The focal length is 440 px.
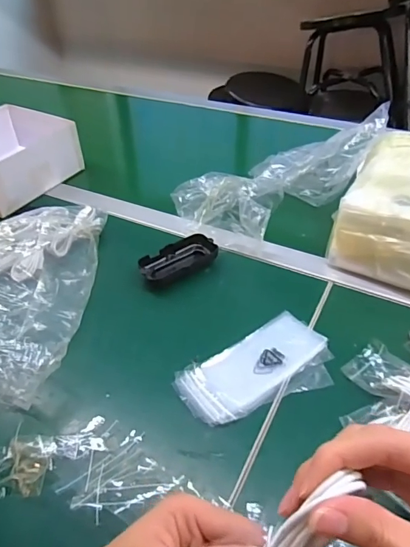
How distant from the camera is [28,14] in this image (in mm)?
1964

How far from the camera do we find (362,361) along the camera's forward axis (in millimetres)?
494

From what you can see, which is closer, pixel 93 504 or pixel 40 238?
pixel 93 504

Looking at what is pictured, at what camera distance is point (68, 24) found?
81.68 inches

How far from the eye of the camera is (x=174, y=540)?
24.8 centimetres

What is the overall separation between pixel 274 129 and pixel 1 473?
74.16 inches

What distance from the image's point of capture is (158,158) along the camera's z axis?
2582 millimetres

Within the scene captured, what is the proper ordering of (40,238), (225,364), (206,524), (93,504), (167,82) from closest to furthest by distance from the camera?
1. (206,524)
2. (93,504)
3. (225,364)
4. (40,238)
5. (167,82)

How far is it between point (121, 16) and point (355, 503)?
7.809ft

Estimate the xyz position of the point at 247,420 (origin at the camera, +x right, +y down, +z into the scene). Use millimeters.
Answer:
(42, 148, 456)

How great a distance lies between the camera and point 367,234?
555 mm

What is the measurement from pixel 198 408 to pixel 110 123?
7.451 feet

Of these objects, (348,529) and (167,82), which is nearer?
(348,529)

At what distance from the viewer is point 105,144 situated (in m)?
2.512

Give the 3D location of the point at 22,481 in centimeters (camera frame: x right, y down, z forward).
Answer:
(-17.1, 19.4, 40.9)

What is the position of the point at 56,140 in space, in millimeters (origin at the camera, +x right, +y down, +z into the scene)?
(-263, -236, 753)

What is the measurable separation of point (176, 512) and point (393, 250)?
16.27 inches

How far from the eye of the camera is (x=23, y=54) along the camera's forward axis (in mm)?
1985

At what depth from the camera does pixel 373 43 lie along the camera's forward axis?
151.5 cm

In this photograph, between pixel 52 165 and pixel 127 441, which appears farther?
pixel 52 165

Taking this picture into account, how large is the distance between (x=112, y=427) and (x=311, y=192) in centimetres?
48.5

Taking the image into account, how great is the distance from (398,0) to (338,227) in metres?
1.155

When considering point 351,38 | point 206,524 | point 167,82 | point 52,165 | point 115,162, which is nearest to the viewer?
point 206,524
